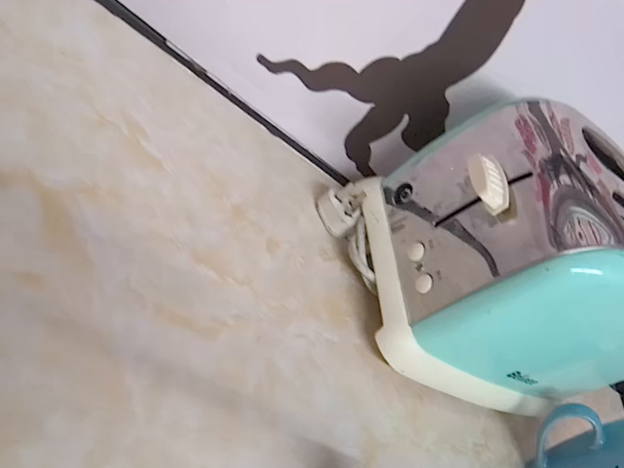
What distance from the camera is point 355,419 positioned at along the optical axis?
430mm

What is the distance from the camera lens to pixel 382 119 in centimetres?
57.5

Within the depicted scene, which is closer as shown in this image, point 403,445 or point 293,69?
point 403,445

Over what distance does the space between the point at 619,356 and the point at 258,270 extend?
1.042 ft

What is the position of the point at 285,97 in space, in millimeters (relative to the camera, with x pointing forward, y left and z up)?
(548, 28, 120)

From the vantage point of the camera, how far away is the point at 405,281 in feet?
1.55

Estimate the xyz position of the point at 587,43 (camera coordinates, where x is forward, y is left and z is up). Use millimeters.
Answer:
(531, -232, 151)

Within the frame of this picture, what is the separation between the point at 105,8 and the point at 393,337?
340 mm

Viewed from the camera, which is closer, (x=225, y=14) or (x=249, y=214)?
(x=249, y=214)

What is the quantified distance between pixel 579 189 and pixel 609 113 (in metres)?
0.20

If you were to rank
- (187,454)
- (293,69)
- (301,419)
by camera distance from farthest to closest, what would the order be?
(293,69)
(301,419)
(187,454)

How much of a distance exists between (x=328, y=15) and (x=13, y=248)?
322 mm

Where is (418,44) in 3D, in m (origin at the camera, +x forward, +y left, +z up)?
(0.523, -0.089, 0.153)

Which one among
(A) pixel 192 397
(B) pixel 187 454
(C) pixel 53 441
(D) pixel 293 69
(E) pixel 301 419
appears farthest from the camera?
(D) pixel 293 69

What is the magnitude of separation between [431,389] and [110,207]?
12.17 inches

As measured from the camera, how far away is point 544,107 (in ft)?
1.55

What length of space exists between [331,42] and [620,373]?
37.8 centimetres

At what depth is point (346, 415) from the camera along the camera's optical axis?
42.3 cm

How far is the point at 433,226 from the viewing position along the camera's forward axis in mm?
475

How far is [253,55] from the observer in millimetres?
515

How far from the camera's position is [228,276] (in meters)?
0.40

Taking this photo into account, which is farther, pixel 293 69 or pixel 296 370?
pixel 293 69

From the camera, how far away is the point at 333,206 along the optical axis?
19.97 inches
